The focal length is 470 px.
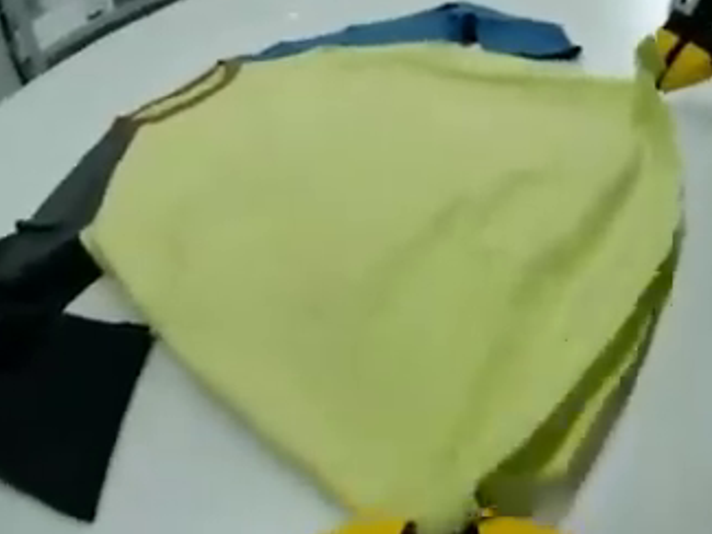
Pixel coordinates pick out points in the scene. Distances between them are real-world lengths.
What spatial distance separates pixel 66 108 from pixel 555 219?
0.588 metres

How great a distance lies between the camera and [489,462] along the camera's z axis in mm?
120

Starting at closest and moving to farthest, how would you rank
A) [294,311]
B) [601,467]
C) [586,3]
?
[601,467]
[294,311]
[586,3]

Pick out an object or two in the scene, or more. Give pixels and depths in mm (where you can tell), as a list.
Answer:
- black sleeve (20, 360)
- yellow shirt (386, 265): 188 mm
- blue sleeve (450, 29): 401 mm

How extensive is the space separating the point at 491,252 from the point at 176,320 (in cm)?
13.5

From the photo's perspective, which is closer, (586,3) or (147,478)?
(147,478)

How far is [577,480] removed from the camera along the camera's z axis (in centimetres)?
12.0

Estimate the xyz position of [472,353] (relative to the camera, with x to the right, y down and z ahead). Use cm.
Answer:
(3.8, 2.9, 14.9)

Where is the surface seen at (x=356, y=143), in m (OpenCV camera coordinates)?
(-0.002, -0.074, 0.272)

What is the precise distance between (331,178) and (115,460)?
174 mm

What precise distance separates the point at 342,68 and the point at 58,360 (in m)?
0.303

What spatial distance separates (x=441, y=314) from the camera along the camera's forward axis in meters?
0.164

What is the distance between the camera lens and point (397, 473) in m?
0.124

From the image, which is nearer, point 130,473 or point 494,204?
point 130,473

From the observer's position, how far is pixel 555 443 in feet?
0.404

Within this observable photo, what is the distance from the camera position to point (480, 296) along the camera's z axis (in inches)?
6.55

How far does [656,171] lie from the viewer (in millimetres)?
219

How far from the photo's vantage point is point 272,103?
335 millimetres
